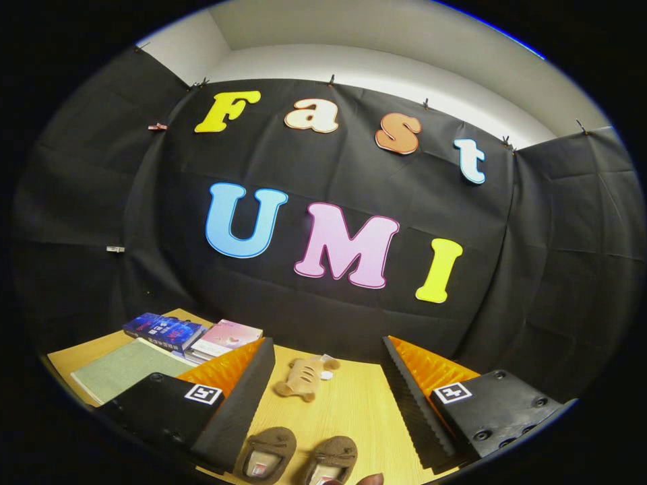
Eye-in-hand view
[request] Identify whichever of the wooden table at pixel (360,404) and point (236,259) lies farther from the camera. Answer in JSON.
[reply] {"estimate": "point (236,259)"}
[request] Depth-wise, which is further back, point (376,169) or point (388,399)? Answer in JSON.
[reply] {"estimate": "point (376,169)"}
[request] How far does point (185,322) lie from the point of view of this shot? Measure in centimetres. Answer in JSON.
[reply] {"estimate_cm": 62.6}
[request] How much further from the lens than the tan plush toy at pixel (304,377) is point (352,214)? Measure in centimetres. Answer in JSON.
[reply] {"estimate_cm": 33.4}
